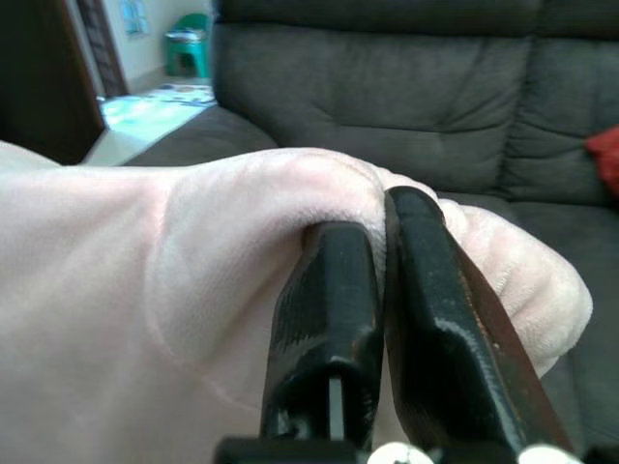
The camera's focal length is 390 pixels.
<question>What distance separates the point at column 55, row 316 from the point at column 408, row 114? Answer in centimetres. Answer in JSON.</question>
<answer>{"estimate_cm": 82.0}</answer>
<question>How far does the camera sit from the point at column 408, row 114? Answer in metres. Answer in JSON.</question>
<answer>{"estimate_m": 0.841}</answer>
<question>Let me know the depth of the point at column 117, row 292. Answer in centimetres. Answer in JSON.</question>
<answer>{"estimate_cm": 11.3}</answer>
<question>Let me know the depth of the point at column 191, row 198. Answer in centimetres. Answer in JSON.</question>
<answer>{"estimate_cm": 10.5}</answer>
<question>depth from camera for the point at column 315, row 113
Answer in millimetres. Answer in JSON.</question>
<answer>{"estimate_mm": 861}</answer>
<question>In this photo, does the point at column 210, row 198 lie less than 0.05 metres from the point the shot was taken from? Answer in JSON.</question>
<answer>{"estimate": false}</answer>
